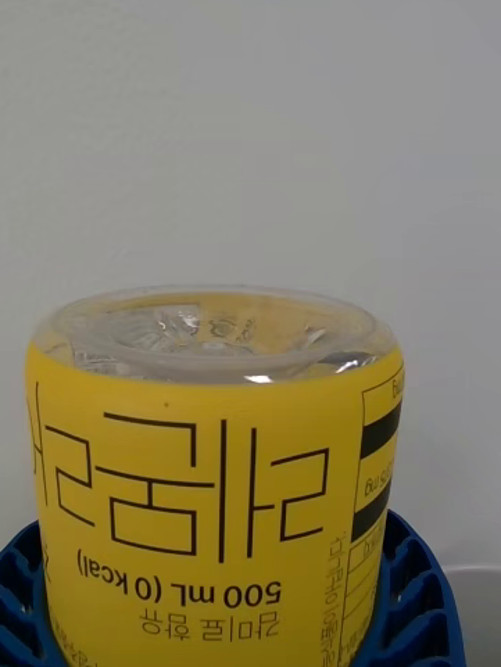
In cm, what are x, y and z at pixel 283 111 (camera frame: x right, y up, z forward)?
(1.4, 9.5, 23.4)

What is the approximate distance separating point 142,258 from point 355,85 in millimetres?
129

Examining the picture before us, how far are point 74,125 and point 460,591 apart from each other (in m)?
0.363

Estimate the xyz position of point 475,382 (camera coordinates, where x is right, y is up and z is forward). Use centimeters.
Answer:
(13.9, -3.0, 34.6)

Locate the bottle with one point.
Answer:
[213, 512]

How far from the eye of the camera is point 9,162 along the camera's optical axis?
18.1cm

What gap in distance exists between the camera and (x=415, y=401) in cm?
32.7

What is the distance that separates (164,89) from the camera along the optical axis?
20.2cm

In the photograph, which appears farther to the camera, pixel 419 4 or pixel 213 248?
pixel 419 4

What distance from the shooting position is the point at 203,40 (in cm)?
20.8

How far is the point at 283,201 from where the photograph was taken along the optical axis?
0.243m

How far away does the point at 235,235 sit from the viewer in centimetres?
23.2

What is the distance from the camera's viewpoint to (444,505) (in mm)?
370

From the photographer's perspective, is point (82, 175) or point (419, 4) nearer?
point (82, 175)

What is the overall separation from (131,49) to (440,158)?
168 millimetres

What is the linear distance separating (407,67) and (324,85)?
4.7cm

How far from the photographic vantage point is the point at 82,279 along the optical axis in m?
0.199

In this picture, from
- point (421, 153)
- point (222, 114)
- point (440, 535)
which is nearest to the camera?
point (222, 114)
